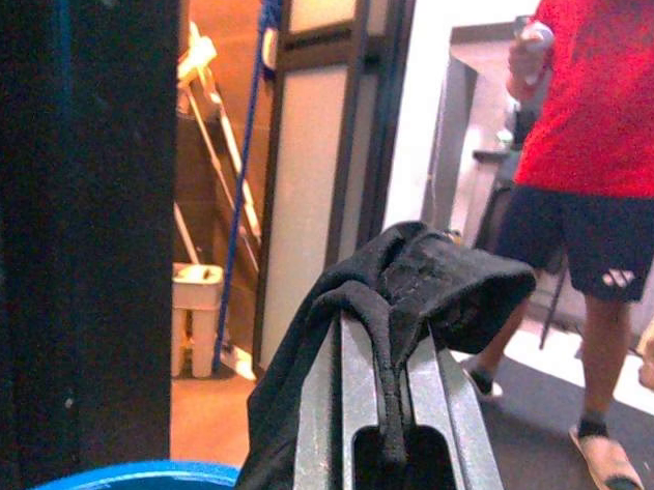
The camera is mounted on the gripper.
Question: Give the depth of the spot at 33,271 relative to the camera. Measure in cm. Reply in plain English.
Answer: About 31.8 cm.

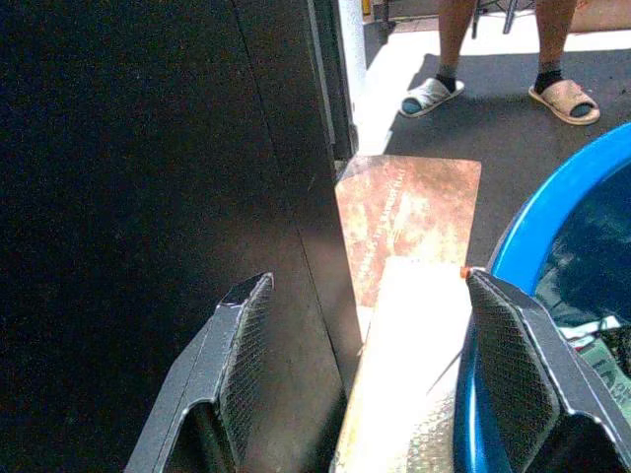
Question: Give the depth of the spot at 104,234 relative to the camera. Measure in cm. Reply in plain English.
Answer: About 15.5 cm.

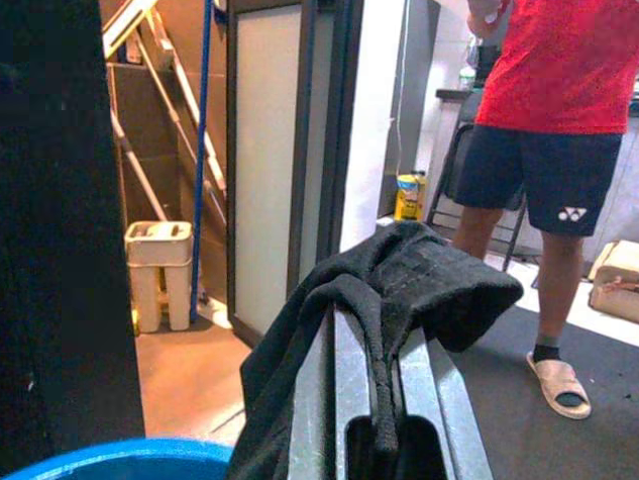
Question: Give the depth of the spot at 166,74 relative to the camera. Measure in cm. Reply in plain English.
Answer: About 136.1 cm.

